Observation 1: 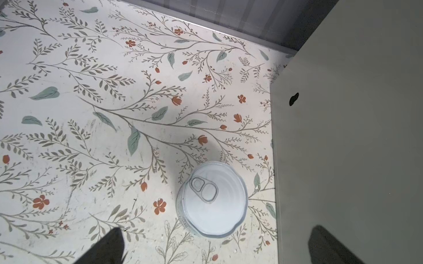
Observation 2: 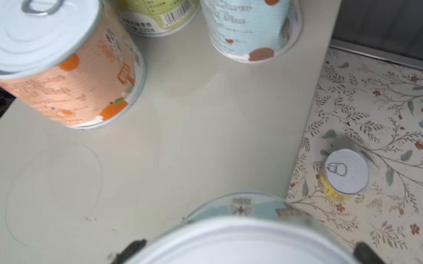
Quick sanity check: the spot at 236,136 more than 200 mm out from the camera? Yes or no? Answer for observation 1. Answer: Yes.
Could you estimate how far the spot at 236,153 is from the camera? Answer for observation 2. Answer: Roughly 165 mm.
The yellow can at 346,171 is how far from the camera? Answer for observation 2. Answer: Roughly 417 mm.
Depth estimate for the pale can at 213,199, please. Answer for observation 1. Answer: Roughly 210 mm.
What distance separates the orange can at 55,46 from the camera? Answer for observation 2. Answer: Roughly 143 mm.
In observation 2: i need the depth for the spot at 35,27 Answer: Roughly 150 mm.
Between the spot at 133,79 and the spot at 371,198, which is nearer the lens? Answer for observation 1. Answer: The spot at 371,198.
